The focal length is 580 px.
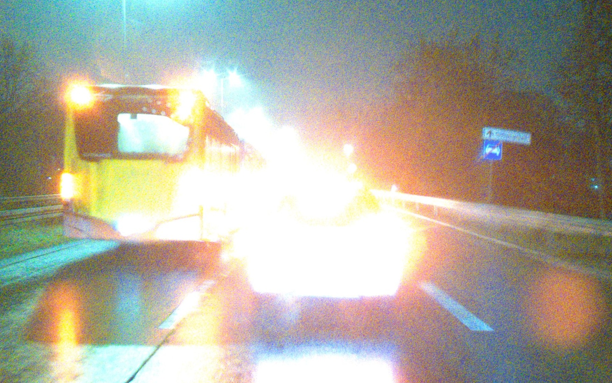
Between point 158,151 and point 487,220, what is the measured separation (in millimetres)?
15451

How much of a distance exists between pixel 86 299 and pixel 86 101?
132 inches

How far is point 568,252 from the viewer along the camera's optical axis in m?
12.8

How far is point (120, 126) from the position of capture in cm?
1047

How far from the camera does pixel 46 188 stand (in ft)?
162

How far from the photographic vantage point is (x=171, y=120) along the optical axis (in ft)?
34.2

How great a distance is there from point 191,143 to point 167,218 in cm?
135

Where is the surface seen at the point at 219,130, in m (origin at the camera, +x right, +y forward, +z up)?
(-1.83, 12.28, 1.23)

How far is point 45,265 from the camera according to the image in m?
10.3

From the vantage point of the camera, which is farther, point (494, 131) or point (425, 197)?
point (425, 197)

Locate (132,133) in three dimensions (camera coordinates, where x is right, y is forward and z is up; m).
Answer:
(-3.07, 10.37, 0.98)

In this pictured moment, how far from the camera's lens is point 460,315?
6.86m

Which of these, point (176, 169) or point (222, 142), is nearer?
point (176, 169)

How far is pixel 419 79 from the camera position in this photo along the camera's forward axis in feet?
110

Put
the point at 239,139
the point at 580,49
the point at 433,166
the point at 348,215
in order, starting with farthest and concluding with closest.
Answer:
1. the point at 433,166
2. the point at 580,49
3. the point at 239,139
4. the point at 348,215

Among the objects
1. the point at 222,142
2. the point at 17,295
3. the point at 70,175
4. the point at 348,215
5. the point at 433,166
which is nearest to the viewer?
the point at 348,215

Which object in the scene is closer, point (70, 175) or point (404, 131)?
point (70, 175)

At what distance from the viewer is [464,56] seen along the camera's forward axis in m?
31.3

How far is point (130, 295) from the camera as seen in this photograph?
34.4ft

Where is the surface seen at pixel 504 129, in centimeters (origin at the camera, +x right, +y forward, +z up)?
(668, 1943, 201)

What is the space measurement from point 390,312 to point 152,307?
18.3 feet

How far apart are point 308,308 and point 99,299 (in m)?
5.66

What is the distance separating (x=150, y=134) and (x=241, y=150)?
287 inches
